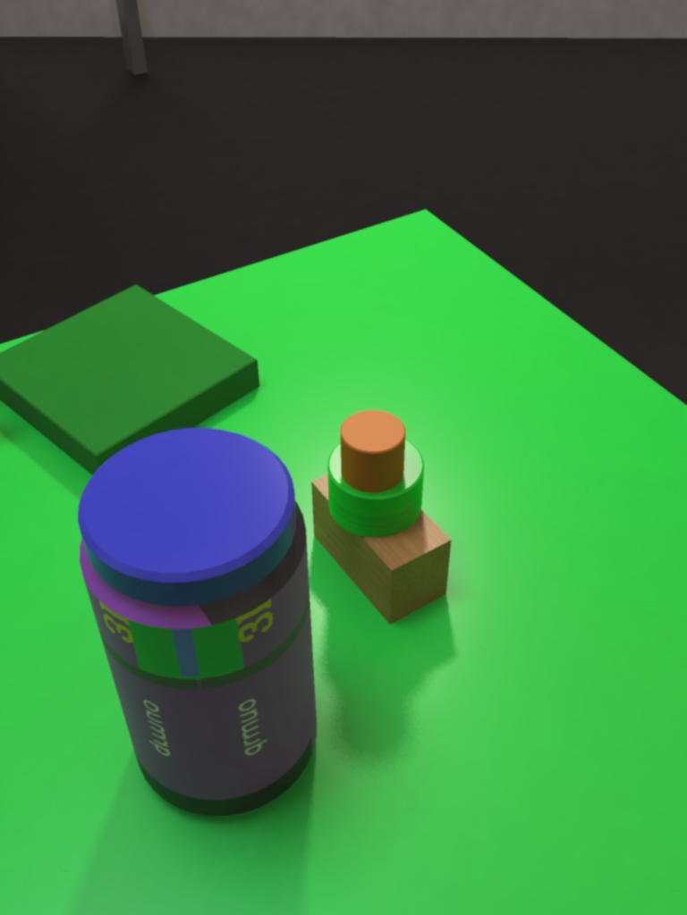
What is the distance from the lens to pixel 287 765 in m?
0.374

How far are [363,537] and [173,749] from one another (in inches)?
5.20

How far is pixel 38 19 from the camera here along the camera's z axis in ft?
10.176

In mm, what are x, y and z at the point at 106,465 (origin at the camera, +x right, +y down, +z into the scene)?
(-77, 3, 321)

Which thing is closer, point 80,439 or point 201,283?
point 80,439

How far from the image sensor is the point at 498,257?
84.66 inches

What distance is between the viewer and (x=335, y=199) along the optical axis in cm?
234.7

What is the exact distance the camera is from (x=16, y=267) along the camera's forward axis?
214.3 centimetres

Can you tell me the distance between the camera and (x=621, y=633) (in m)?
0.445

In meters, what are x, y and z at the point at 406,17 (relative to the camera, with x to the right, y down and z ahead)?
(0.195, -1.363, 3.058)

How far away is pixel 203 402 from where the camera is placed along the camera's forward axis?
21.50 inches

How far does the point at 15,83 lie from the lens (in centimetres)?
287.0

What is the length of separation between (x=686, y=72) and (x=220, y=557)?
9.871 feet

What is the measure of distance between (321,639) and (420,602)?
49mm

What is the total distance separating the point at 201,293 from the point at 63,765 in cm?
34.1

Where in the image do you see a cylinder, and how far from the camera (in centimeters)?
[372, 450], 40.5 centimeters

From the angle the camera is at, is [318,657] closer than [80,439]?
Yes

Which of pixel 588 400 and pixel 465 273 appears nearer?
pixel 588 400

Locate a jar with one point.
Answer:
[204,615]
